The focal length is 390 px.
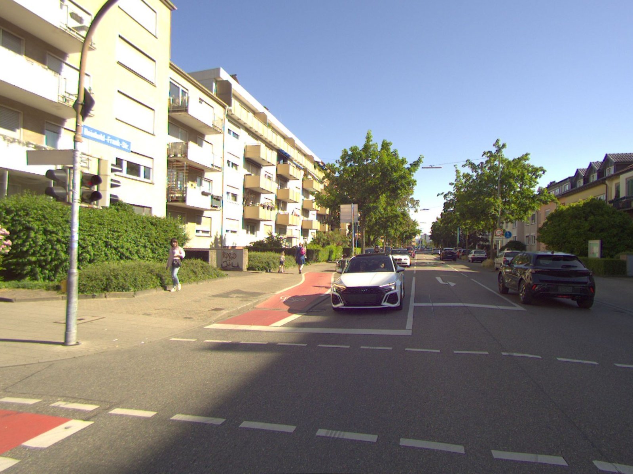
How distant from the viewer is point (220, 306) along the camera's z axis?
9.85 meters

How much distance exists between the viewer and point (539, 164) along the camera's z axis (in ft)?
106

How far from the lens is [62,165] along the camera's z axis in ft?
21.4

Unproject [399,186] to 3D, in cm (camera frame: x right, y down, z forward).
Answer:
(636, -373, 2978)

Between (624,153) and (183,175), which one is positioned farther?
(624,153)

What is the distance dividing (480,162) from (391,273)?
28858 millimetres

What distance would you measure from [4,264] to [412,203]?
209 ft

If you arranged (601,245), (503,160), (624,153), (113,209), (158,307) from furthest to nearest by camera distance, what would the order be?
(624,153)
(503,160)
(601,245)
(113,209)
(158,307)

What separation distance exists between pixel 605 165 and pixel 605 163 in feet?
0.63

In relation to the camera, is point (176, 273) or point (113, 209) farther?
point (113, 209)

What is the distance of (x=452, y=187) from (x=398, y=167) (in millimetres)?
13140

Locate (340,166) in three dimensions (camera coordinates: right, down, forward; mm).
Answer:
(1739, -5048, 29018)

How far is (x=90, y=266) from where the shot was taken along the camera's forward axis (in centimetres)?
1150

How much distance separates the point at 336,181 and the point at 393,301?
22.0 metres

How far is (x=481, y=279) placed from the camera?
18161 mm

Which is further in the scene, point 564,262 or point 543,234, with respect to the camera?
point 543,234

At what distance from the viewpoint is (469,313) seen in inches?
344

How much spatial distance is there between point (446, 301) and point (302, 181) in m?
44.6

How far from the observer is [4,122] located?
1475 centimetres

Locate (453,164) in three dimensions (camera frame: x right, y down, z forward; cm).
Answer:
(1341, -679, 3812)

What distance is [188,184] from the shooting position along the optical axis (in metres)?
27.3

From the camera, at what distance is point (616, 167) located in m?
36.8

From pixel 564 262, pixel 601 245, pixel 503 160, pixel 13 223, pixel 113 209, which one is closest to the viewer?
pixel 564 262
